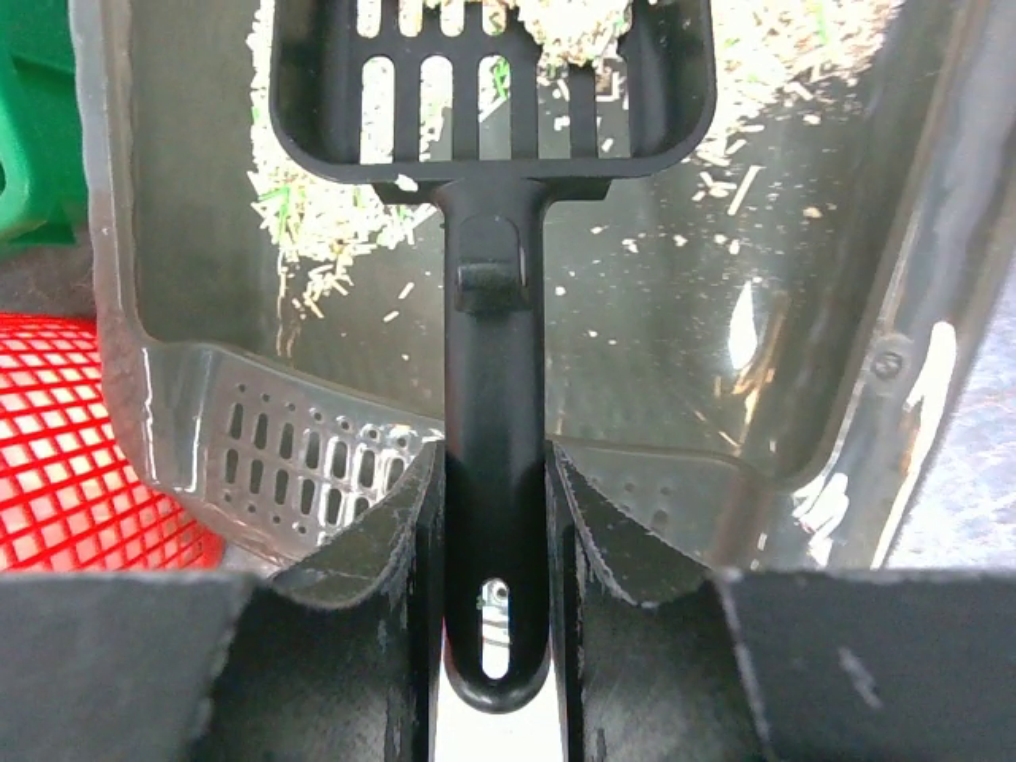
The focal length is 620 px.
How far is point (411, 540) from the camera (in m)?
0.090
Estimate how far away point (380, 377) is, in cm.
26.6
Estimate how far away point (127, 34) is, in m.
0.181
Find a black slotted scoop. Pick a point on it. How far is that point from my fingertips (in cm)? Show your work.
Where the fingertips would meet: at (495, 458), depth: about 14.9 cm
Black slotted scoop: at (492, 199), depth: about 13.0 cm
Forward = object depth - fingertip depth = 13.0 - 14.9 = -1.9 cm
Right of the fingertips: about 0.0 cm
Down from the fingertips: about -5.7 cm
Distance = sqrt(forward^2 + right^2 + down^2) = sqrt((-1.9)^2 + 0.0^2 + (-5.7)^2) = 6.0 cm
